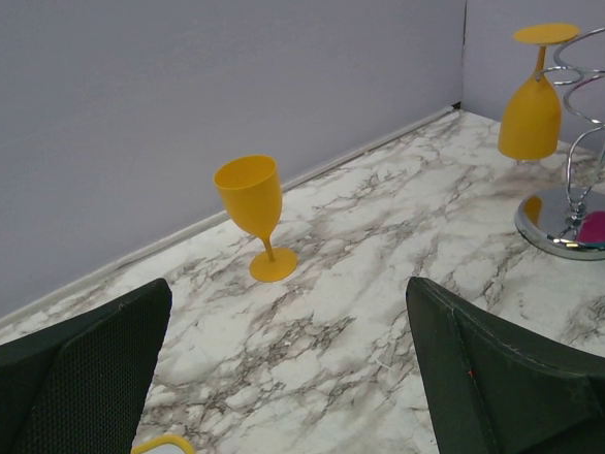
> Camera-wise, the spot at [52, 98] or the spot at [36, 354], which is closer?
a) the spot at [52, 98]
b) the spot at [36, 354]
b
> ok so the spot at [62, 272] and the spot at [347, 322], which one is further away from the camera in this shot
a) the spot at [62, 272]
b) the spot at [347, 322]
a
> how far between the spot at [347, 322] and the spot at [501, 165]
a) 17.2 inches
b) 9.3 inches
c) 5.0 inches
a
